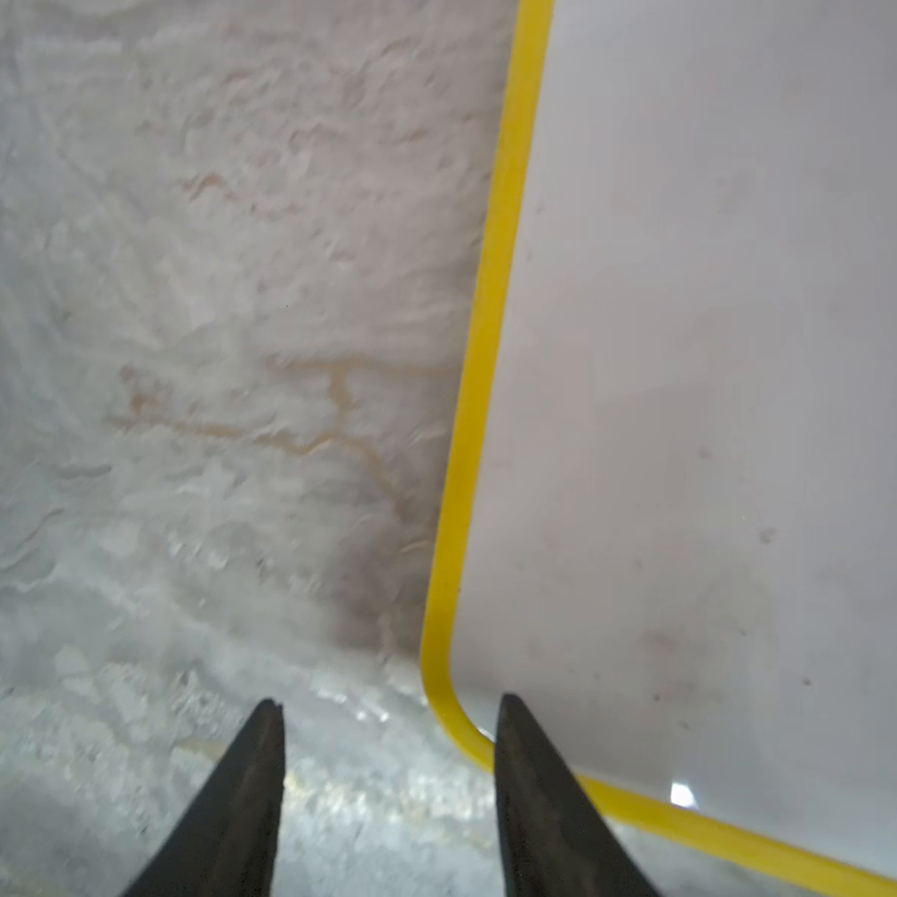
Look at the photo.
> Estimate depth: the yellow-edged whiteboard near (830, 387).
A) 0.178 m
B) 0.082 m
B
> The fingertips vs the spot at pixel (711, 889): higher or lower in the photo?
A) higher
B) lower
A
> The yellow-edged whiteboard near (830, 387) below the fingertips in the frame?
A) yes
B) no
B
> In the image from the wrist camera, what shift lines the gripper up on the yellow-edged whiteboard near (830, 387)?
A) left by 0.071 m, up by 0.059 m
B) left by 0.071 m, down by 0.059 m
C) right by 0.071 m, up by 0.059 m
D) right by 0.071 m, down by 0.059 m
C
